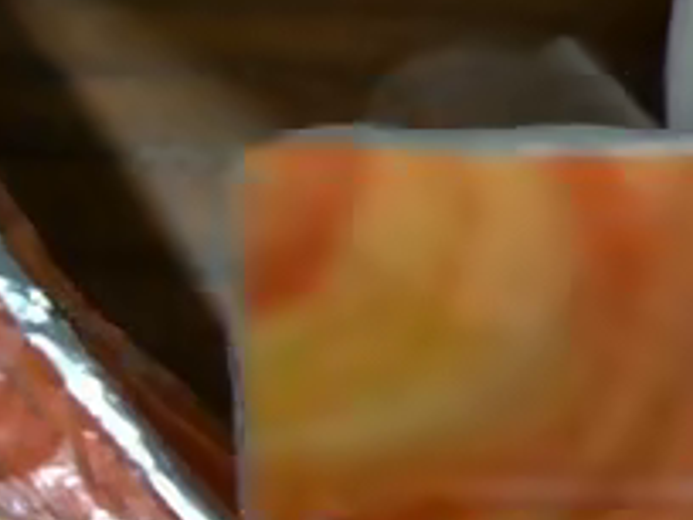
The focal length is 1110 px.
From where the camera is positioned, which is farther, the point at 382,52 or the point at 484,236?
the point at 382,52

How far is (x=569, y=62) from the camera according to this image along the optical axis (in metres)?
0.150

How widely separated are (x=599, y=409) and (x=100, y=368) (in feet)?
0.249

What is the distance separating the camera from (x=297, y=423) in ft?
0.245

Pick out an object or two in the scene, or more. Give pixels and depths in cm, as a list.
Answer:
- orange packet (555,457): 7.2 cm

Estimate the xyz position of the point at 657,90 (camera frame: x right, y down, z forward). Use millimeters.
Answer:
(44, -24, 150)

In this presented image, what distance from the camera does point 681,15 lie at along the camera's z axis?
0.113 meters

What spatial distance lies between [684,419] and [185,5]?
0.316 feet

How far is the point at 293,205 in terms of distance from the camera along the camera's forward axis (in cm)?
7.3

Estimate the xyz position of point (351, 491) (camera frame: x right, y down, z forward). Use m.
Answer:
(0.001, 0.015, 0.074)

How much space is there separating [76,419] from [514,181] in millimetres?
80

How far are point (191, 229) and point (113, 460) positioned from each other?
33 mm

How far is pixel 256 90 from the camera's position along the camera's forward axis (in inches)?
5.89

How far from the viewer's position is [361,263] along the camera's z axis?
73 millimetres

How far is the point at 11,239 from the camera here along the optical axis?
0.435 feet

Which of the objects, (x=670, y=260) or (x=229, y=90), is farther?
(x=229, y=90)

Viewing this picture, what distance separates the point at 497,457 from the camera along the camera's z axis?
0.073m
